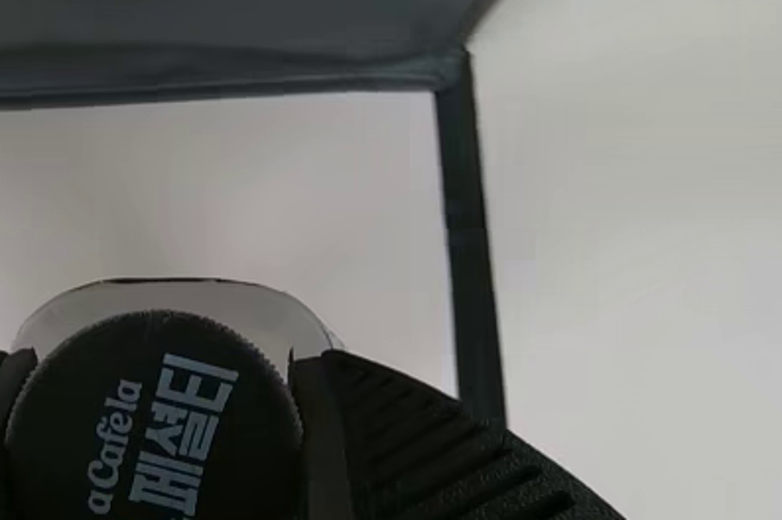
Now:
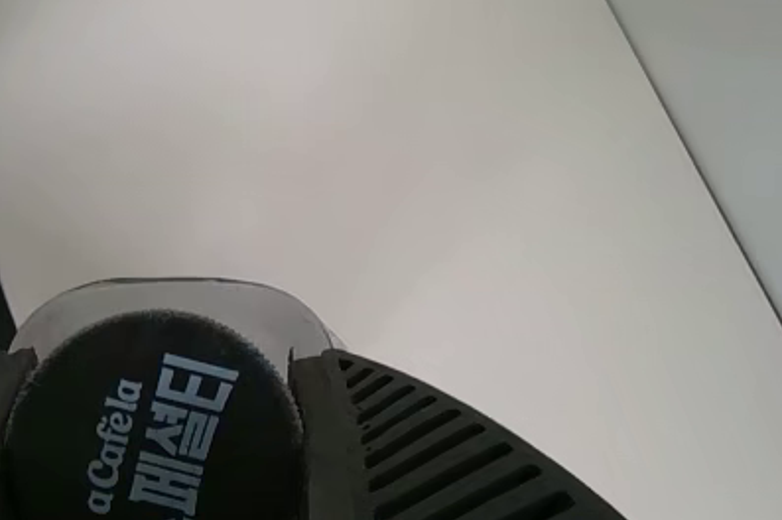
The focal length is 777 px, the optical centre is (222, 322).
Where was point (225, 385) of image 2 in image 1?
moved
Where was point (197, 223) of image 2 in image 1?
[683, 228]
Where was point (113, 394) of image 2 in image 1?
moved
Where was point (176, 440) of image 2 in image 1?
moved
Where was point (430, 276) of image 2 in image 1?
out of view
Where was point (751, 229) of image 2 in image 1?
out of view
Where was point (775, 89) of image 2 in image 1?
out of view
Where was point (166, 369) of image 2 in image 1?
moved
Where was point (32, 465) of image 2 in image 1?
on the gripper
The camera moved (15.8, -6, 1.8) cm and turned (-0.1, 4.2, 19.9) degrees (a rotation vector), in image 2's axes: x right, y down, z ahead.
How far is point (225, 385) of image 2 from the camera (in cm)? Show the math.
In image 1: it moved, so can't triangulate
Depth by eye ≈ 9.2 cm
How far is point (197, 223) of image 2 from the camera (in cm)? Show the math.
In image 1: (683, 228)
Lens distortion: small
Without the rotation = (683, 228) rotated by (0.1, -4.2, -19.9) degrees = (554, 94)
Shift in x = 554 − 197 = 357 px
Pixels from centre = 554 − 222 = 332 px
Depth = (focal length × move right − pixels from centre × move ahead) / shift = (777 × 15.8 − 332 × 1.8) / 357 = (12276.6 − 597.6) / 357 = 11679 / 357 = 32.7 cm
